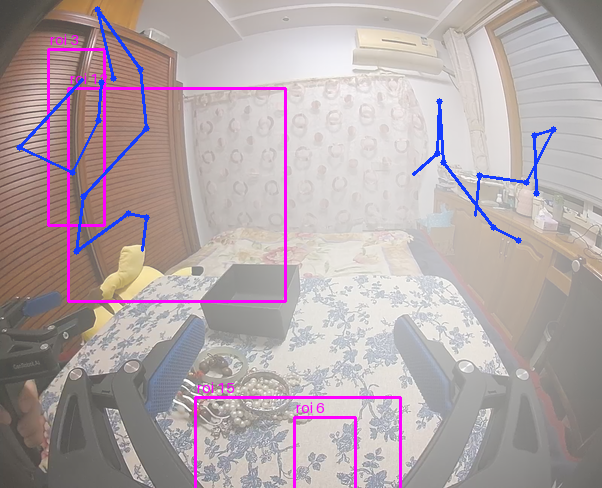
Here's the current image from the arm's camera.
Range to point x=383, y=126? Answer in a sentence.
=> In camera coordinates, point x=383, y=126 has a depth of 1.82 meters.
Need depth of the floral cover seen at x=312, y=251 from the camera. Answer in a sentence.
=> The estimated depth of the floral cover seen at x=312, y=251 from the camera is 1.33 meters.
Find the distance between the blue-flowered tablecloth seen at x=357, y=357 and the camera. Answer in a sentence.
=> The range from the camera to the blue-flowered tablecloth seen at x=357, y=357 is 0.27 meters.
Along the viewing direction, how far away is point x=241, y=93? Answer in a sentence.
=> The depth of point x=241, y=93 is 1.84 meters.
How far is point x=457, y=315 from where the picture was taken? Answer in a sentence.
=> Seen from the camera, point x=457, y=315 lies at a depth of 0.31 meters.
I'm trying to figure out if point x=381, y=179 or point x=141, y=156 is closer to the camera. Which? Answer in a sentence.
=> Between point x=381, y=179 and point x=141, y=156, the lens is nearest to point x=141, y=156.
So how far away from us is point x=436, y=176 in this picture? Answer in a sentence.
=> The z-distance from the camera to point x=436, y=176 is 1.94 meters.
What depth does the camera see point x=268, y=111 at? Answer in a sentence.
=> Point x=268, y=111 lies at roughly 1.90 meters from the camera.
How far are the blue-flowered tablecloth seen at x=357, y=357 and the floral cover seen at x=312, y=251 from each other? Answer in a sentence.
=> Measured point to point, the blue-flowered tablecloth seen at x=357, y=357 and the floral cover seen at x=312, y=251 are 1.07 meters apart.
